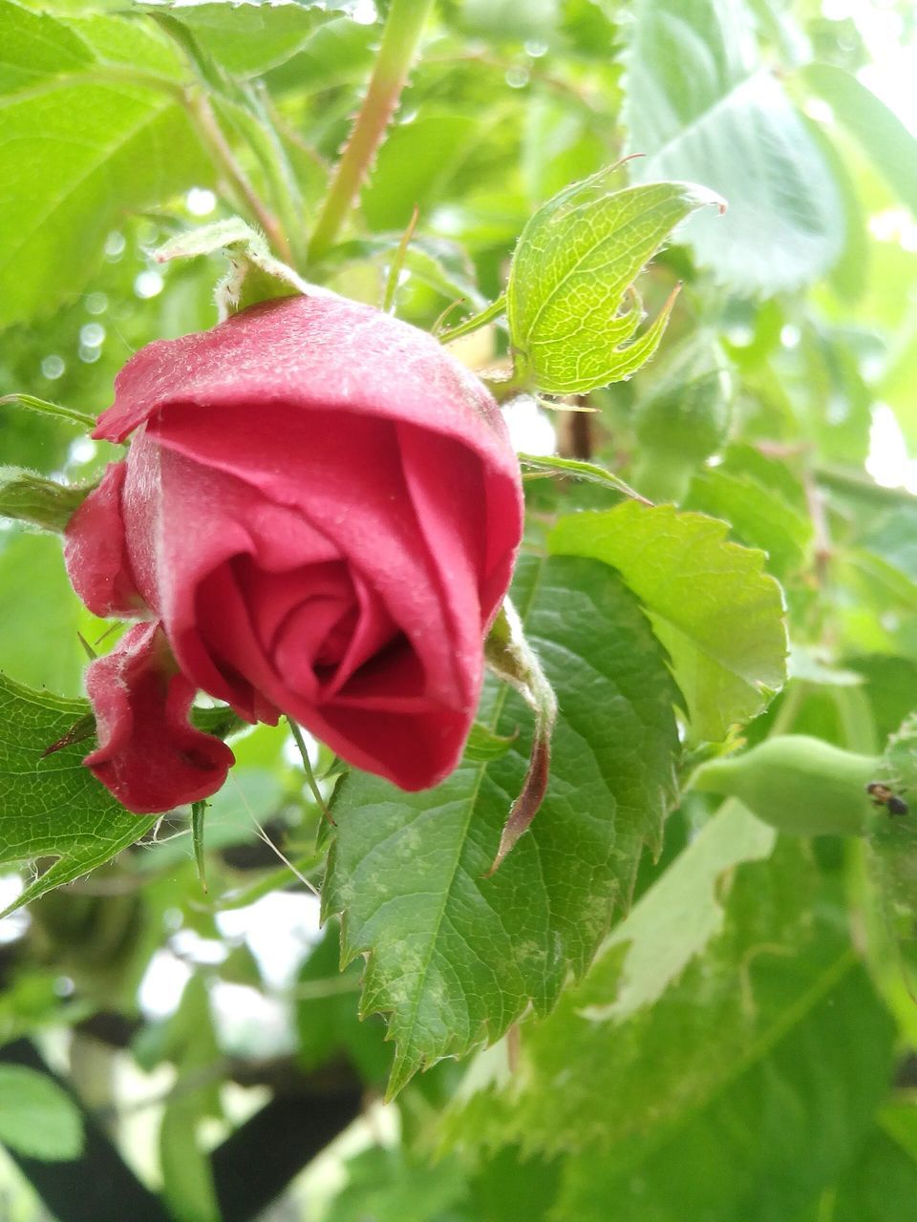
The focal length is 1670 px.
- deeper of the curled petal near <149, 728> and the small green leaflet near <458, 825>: small green leaflet
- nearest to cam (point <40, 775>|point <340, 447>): point <340, 447>
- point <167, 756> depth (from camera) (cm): 13.4
